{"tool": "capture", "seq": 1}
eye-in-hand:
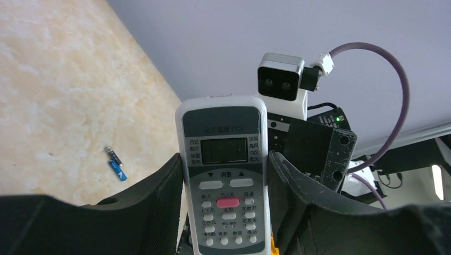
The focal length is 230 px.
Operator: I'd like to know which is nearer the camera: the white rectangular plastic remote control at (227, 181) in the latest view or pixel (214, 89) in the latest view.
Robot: white rectangular plastic remote control at (227, 181) in the latest view
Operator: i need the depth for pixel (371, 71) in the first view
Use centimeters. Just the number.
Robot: 63.3
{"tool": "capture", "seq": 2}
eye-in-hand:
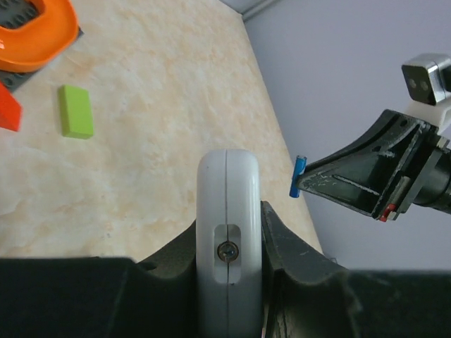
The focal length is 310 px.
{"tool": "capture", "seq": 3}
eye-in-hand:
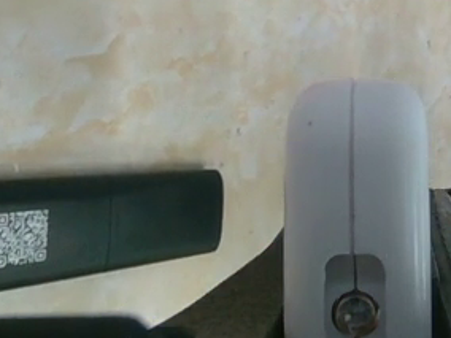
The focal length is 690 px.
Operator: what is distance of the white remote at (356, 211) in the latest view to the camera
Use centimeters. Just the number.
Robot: 7.7
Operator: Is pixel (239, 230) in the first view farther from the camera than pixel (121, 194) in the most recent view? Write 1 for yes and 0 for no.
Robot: 0
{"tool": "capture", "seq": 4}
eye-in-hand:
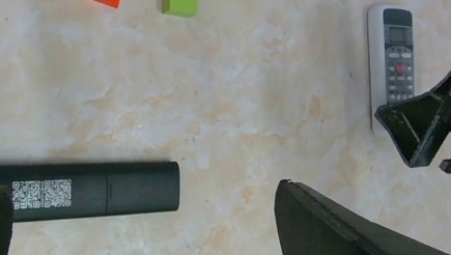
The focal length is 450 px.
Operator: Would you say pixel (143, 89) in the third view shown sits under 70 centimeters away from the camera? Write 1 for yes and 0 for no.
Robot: 1
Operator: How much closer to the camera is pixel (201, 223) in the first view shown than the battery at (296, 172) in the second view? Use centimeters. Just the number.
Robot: 15.1
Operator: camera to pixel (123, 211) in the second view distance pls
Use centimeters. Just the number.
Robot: 32.9
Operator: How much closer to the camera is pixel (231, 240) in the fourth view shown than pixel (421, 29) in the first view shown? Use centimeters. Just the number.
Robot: 15.7
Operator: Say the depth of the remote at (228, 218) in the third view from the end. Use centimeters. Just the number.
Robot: 7.7
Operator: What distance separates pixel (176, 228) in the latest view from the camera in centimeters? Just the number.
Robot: 36.8
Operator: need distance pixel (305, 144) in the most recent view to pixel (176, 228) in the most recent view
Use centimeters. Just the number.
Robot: 15.4
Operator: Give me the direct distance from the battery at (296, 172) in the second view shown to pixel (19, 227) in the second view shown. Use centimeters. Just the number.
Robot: 24.2
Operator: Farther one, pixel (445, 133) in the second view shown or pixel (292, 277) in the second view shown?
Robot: pixel (445, 133) in the second view shown
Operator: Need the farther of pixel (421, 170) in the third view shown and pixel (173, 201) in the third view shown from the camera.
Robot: pixel (173, 201) in the third view shown
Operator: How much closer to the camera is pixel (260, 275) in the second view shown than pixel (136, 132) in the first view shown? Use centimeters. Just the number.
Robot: 41.9
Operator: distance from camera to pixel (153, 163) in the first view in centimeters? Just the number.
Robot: 50.5
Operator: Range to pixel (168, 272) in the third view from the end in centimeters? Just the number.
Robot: 7.2
